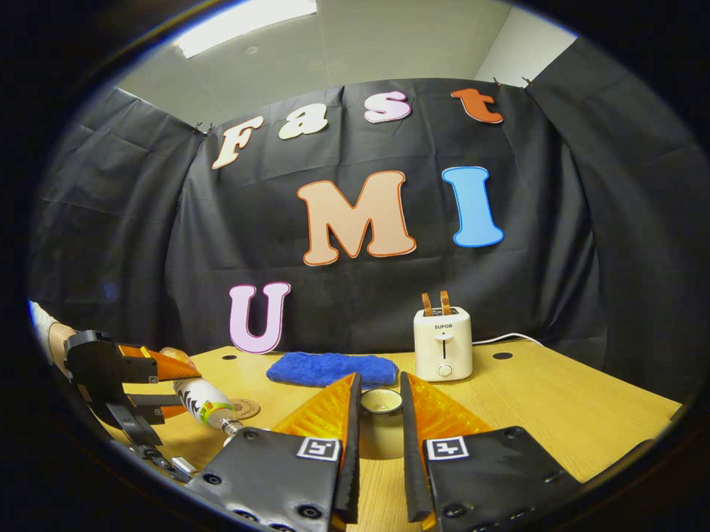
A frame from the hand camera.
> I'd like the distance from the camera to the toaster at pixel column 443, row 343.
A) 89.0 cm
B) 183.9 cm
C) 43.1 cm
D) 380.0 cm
C) 43.1 cm
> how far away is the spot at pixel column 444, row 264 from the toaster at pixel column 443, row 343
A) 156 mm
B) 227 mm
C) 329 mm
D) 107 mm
C) 329 mm
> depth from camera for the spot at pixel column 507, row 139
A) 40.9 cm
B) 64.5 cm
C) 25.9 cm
B) 64.5 cm
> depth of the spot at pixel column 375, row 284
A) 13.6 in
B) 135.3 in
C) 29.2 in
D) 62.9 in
C) 29.2 in
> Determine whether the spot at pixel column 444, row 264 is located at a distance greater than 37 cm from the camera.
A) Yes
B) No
A) Yes
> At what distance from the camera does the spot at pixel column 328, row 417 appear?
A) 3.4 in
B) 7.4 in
A) 3.4 in
